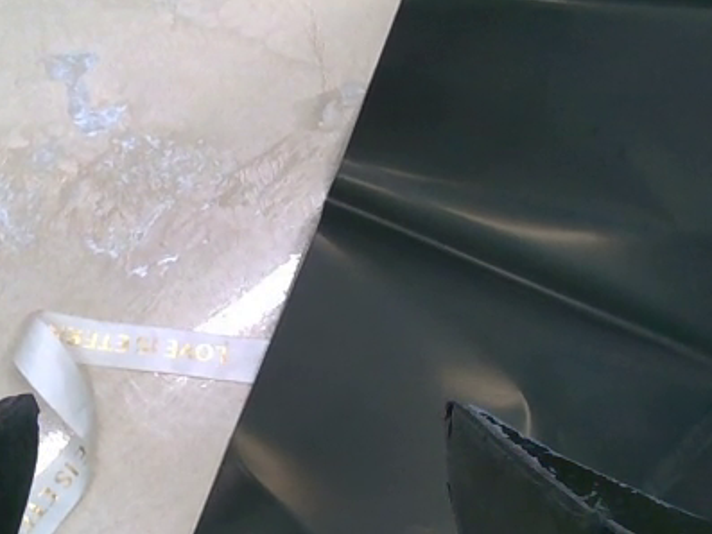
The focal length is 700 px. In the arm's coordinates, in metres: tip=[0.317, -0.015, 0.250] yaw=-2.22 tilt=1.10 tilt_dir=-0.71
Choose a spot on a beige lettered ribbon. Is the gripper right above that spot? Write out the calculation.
Beige lettered ribbon: at (60, 343)
Going straight down, the gripper lands at: (207, 454)
Gap right in the image ≈ -0.078 m
Gap up in the image ≈ 0.055 m
Image right, in the arm's axes = (cos(yaw), sin(yaw)) = (cos(-2.22), sin(-2.22)) = (-0.605, -0.797)
Image up, in the arm's axes = (-sin(yaw), cos(yaw)) = (0.797, -0.605)
Move = gap right × image right + gap up × image up = -0.078 × (-0.605, -0.797) + 0.055 × (0.797, -0.605) = (0.091, 0.029) m
New position = tip + move = (0.317, -0.015) + (0.091, 0.029) = (0.408, 0.014) m
Distance to move = √(0.091² + 0.029²) = 0.096 m
Lined up (within 0.02 m)? 0.096 ≥ 0.02, so no
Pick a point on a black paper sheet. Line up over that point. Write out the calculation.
Black paper sheet: at (574, 241)
Going straight down, the gripper lands at: (207, 454)
Gap right in the image ≈ 0.225 m
Gap up in the image ≈ 0.130 m
Image right, in the arm's axes = (cos(yaw), sin(yaw)) = (cos(-2.22), sin(-2.22)) = (-0.605, -0.797)
Image up, in the arm's axes = (-sin(yaw), cos(yaw)) = (0.797, -0.605)
Move = gap right × image right + gap up × image up = 0.225 × (-0.605, -0.797) + 0.130 × (0.797, -0.605) = (-0.033, -0.258) m
New position = tip + move = (0.317, -0.015) + (-0.033, -0.258) = (0.284, -0.273) m
Distance to move = √((-0.033)² + (-0.258)²) = 0.260 m
Lined up to begin with (within 0.02 m)? 0.260 ≥ 0.02, so no
